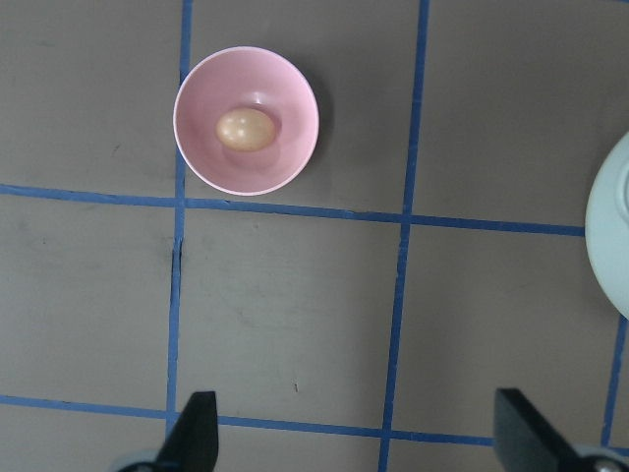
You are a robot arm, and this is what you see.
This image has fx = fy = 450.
The egg is approximately 5.7 cm in width.
Seen from the camera, the egg lies at a depth of 44.0 cm.
